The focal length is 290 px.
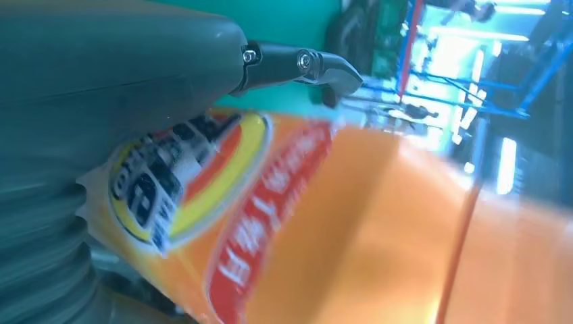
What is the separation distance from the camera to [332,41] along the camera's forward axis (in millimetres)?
690
